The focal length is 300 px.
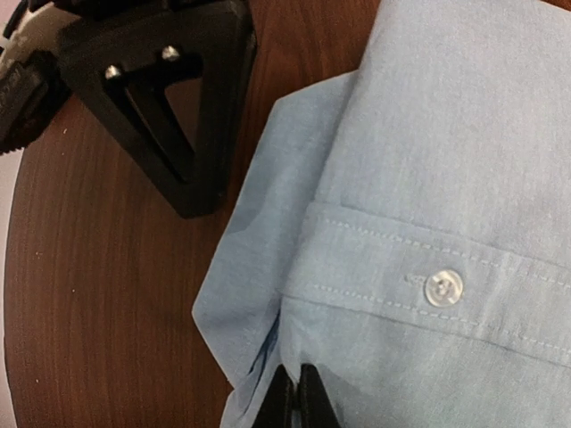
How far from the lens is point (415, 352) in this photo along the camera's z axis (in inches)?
3.17

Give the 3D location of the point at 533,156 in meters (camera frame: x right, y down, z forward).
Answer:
(0.080, -0.022, 0.077)

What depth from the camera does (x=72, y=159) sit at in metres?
0.235

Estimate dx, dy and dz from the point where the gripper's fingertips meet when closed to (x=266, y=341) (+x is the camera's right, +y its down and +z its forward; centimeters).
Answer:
(-1.2, -0.4, 2.5)

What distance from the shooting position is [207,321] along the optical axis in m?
0.133

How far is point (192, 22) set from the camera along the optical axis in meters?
0.071

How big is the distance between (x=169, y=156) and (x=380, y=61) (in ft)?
0.334

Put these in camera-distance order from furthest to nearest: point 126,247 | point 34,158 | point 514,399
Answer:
point 34,158 → point 126,247 → point 514,399

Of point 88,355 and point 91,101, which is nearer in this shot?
point 91,101

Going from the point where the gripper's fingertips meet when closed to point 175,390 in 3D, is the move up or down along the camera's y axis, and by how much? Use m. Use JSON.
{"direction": "down", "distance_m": 0.046}

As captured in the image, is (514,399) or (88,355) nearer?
(514,399)

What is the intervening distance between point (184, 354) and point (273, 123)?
0.436 ft

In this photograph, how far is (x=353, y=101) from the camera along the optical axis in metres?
0.105

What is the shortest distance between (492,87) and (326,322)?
0.102 metres

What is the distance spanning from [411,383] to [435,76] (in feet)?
0.348

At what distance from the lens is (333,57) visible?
0.151 meters

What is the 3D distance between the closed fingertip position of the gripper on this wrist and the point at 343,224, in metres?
0.055

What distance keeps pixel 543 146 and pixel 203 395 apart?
0.193 meters

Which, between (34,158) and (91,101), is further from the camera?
(34,158)

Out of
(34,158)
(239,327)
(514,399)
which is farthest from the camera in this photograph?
(34,158)

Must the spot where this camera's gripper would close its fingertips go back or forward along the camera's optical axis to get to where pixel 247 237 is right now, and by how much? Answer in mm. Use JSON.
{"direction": "forward", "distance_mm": 40}

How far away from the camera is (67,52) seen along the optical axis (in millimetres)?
68

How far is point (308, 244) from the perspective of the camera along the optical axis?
97mm

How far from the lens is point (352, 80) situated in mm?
121

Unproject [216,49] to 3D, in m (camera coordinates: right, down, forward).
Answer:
(-0.023, -0.051, 0.076)

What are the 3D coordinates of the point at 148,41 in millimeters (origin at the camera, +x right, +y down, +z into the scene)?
(-44, -55, 72)

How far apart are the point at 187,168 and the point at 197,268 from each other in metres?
0.057
